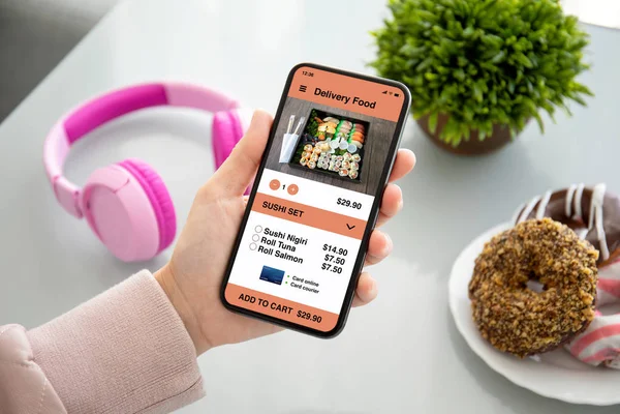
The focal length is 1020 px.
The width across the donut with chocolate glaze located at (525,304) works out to 0.084 m.
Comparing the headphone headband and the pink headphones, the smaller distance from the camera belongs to the pink headphones.
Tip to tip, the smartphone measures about 0.152 m.
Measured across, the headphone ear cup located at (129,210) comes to 0.066 m.
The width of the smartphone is 0.074 m.
